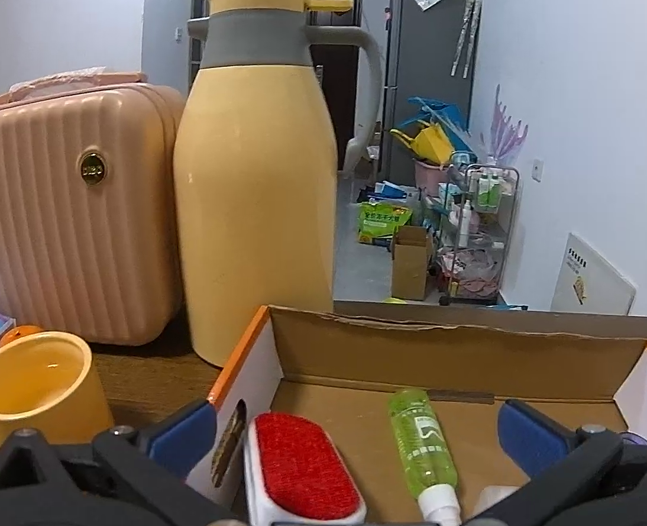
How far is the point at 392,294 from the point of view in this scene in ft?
6.857

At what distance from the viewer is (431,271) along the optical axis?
216.8 cm

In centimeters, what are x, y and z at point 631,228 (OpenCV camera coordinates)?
(81.1, -10.7, 96.7)

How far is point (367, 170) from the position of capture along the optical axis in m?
3.610

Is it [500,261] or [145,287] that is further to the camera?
[500,261]

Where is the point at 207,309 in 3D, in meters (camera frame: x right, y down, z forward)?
(-0.097, 0.037, 0.359)

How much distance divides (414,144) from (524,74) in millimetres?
873

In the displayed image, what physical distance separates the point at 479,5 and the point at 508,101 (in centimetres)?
94.0

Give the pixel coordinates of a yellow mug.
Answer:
(29, 403)

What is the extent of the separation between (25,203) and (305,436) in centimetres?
30.3

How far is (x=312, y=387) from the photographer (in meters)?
0.351

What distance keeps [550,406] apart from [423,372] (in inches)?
4.64

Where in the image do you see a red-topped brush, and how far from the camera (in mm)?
(301, 465), 212 mm

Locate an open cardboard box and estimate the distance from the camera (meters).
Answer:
(455, 349), 0.325 meters

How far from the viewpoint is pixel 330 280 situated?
39.7cm

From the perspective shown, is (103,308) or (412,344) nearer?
(412,344)

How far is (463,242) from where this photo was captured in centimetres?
194.2

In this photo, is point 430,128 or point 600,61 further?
point 430,128

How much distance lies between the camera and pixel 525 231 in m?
1.728

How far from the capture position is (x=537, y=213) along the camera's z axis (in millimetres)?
1597

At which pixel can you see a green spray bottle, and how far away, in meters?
(423,450), 0.250 meters
